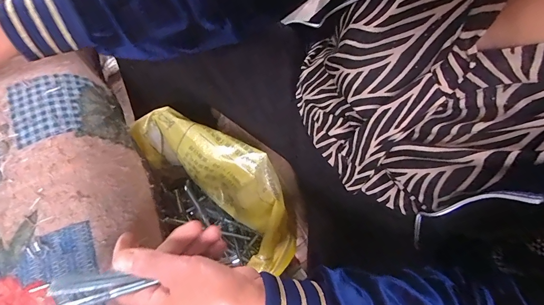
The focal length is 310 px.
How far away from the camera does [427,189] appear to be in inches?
9.96

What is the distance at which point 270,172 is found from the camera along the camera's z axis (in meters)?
0.418

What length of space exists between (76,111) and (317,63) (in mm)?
284

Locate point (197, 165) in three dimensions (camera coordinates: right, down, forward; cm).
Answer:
(-10.9, 1.9, 45.9)

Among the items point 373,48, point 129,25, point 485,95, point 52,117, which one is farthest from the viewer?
point 52,117

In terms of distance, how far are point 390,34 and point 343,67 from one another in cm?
5.7

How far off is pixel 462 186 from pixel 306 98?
202mm

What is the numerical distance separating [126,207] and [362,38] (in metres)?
0.282

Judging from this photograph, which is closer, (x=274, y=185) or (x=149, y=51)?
(x=149, y=51)

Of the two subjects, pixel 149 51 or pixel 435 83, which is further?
pixel 149 51

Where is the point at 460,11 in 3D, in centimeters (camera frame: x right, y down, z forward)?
(11.7, -8.8, 19.6)

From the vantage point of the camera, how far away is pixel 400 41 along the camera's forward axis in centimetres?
23.2

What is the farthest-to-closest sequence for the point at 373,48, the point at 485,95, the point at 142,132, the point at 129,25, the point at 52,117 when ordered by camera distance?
the point at 142,132 > the point at 52,117 > the point at 129,25 > the point at 373,48 > the point at 485,95

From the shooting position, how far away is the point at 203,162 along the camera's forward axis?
0.455 meters

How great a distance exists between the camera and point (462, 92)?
0.209 m

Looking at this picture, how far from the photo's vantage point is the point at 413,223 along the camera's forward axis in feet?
1.100

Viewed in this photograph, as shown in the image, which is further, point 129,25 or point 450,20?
point 129,25

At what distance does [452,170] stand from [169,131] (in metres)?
0.367

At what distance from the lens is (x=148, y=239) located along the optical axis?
0.342m

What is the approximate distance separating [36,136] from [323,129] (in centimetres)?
30.8

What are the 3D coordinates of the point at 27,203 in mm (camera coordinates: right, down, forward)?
(-234, 49, 301)

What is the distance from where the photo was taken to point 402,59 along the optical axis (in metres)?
0.239

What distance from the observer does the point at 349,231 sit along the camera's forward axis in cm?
40.5
